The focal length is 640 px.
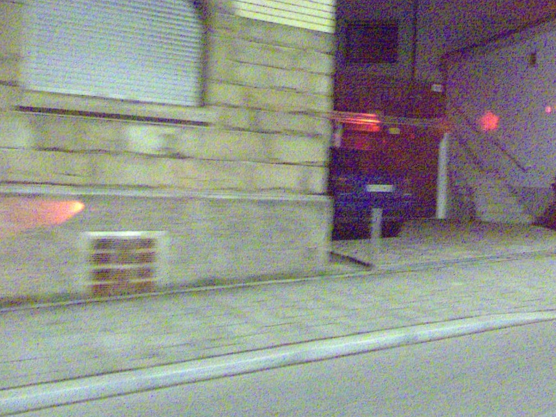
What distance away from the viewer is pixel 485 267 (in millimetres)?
7570

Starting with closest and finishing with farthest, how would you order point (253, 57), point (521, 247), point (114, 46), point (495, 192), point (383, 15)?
point (114, 46), point (253, 57), point (521, 247), point (495, 192), point (383, 15)

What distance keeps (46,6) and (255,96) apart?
218 cm

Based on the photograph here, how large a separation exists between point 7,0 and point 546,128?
10.9 meters

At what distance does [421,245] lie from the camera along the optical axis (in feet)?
29.5

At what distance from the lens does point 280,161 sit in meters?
6.97

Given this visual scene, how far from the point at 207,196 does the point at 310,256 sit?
140 centimetres

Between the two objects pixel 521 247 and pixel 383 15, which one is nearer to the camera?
pixel 521 247

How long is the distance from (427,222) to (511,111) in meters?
4.23

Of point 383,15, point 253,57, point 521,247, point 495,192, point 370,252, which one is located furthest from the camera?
point 383,15

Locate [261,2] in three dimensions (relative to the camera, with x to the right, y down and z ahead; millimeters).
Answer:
(-172, -2112, 6649)

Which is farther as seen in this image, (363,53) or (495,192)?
(363,53)

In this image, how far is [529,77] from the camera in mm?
13562

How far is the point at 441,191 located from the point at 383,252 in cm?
752

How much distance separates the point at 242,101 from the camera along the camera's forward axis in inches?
264

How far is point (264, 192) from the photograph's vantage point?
22.3 ft

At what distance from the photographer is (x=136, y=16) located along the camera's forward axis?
6.31 meters

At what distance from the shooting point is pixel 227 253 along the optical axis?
6635 mm

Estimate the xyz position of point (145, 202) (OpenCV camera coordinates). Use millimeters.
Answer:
(-1268, -68, 6247)

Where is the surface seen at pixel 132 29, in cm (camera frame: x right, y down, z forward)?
(-144, -172, 630)

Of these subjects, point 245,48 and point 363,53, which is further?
point 363,53

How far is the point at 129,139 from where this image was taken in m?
6.17

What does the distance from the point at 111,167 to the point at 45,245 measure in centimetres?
89
